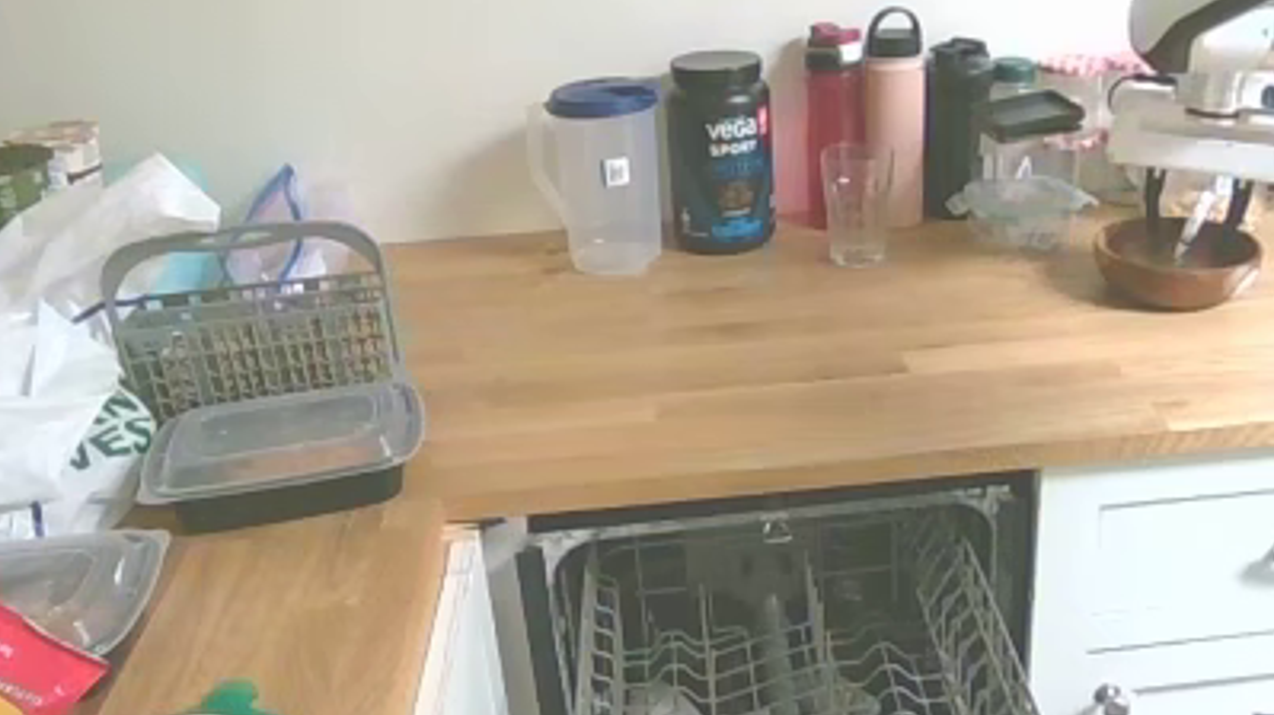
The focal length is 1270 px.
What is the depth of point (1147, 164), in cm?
134.4
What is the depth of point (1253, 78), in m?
1.257
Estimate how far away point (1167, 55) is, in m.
1.157
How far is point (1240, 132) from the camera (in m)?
1.300
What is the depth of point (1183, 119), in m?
1.316
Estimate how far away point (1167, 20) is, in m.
1.142
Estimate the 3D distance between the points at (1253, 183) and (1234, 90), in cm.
11.2
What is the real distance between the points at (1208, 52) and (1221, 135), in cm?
18.1
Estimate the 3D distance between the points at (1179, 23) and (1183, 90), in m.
0.181
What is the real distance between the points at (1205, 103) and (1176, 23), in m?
0.175
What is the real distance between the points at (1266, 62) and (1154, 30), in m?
0.110
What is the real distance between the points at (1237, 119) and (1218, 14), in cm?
24.8
